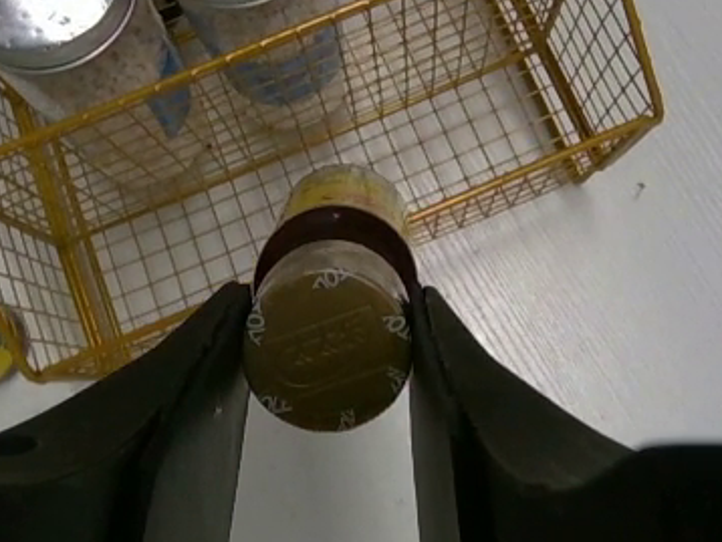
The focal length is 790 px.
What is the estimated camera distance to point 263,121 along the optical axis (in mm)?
373

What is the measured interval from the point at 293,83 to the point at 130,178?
0.094 metres

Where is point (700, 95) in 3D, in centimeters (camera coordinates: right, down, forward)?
(18.1, -9.4, 41.3)

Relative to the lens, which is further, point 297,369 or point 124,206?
point 124,206

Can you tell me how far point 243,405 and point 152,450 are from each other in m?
0.061

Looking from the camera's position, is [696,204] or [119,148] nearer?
[119,148]

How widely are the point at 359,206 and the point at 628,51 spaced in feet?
1.034

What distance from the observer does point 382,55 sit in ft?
1.382

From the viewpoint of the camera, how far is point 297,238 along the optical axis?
0.154 metres

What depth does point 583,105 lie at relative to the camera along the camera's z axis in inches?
14.84

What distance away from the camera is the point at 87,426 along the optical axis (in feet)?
0.273

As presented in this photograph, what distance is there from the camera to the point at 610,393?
0.397 m

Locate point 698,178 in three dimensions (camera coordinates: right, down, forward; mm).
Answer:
(176, -49, 408)

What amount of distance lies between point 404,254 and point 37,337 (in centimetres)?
31.3

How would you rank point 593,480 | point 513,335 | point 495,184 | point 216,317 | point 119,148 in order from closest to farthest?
1. point 593,480
2. point 216,317
3. point 495,184
4. point 119,148
5. point 513,335

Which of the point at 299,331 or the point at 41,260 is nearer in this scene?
the point at 299,331

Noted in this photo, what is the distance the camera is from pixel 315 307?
0.423 ft

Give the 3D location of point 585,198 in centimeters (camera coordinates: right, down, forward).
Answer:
(11.7, -3.8, 40.9)

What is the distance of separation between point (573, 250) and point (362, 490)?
16.1 cm

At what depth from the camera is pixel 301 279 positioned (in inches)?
5.03

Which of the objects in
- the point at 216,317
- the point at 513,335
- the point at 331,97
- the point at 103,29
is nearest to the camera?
the point at 216,317

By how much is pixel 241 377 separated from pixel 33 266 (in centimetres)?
32.6

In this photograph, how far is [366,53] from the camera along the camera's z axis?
42.3 centimetres
